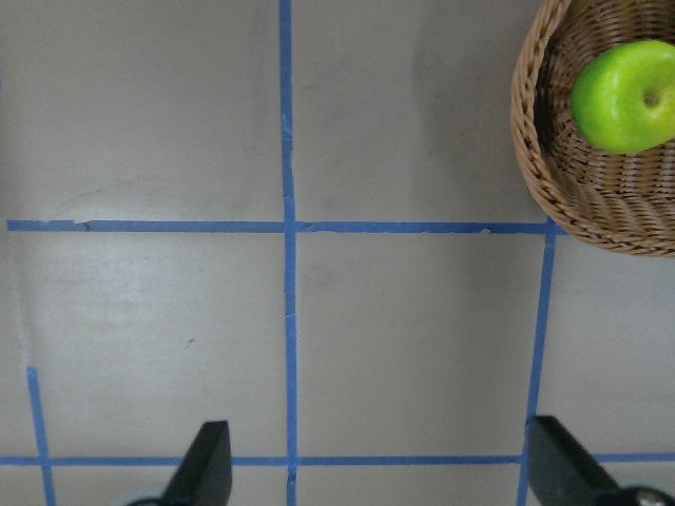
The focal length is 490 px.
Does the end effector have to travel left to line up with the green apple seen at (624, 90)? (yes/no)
No.
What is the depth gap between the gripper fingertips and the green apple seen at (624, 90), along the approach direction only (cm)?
19.7
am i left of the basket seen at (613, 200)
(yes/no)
Yes.
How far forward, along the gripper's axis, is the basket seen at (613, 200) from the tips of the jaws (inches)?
10.5
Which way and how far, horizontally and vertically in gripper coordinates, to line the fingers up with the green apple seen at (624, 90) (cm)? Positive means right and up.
[18.5, 15.0]
